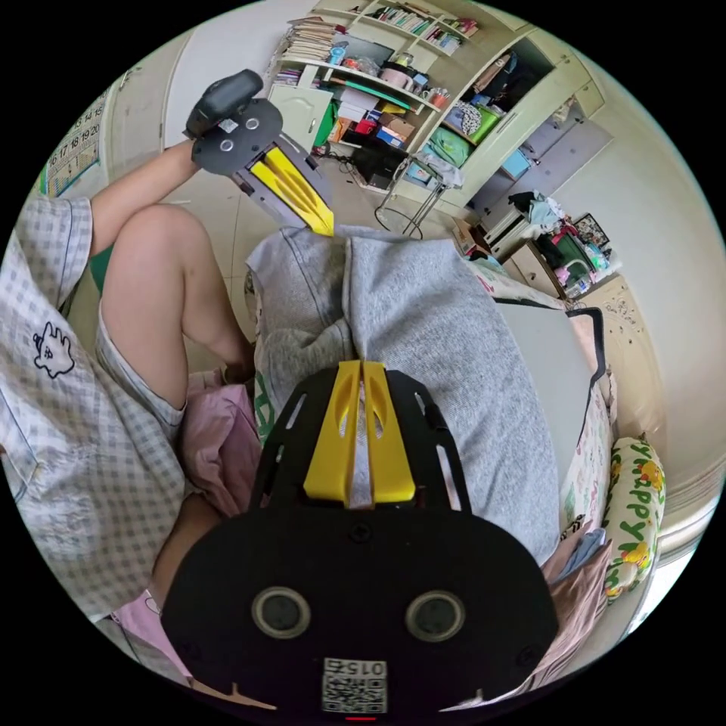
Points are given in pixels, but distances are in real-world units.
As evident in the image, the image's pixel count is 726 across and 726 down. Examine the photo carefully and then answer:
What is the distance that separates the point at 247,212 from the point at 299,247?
1139 mm

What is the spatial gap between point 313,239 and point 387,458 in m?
0.232

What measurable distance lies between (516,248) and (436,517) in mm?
2142

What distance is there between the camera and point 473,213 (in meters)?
1.887

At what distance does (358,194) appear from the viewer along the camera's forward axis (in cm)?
130.8

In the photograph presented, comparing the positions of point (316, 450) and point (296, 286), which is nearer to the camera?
point (316, 450)

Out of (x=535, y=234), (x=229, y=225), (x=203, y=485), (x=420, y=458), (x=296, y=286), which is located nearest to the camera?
(x=420, y=458)

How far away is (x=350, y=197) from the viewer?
1.256 m

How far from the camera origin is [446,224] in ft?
5.653

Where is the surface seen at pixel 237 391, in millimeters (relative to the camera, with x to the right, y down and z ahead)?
(-261, 47, 395)

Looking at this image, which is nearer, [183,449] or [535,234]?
[183,449]

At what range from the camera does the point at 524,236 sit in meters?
1.281

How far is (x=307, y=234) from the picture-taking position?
0.683ft

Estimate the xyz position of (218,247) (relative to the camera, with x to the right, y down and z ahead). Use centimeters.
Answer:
(-67.0, -55.5, 75.3)

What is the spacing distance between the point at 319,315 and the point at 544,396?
0.443 m

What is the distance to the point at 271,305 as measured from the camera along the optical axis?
0.614 ft

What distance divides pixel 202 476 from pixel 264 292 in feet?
1.081

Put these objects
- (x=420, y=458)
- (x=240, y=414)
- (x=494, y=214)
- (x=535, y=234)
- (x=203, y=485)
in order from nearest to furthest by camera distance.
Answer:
(x=420, y=458) < (x=203, y=485) < (x=240, y=414) < (x=535, y=234) < (x=494, y=214)

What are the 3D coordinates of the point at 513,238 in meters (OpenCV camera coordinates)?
(1.289, -1.110, 1.352)

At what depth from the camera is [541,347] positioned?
0.416m

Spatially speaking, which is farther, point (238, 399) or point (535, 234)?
point (535, 234)

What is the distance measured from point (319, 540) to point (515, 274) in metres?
2.015

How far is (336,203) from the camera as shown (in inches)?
46.21
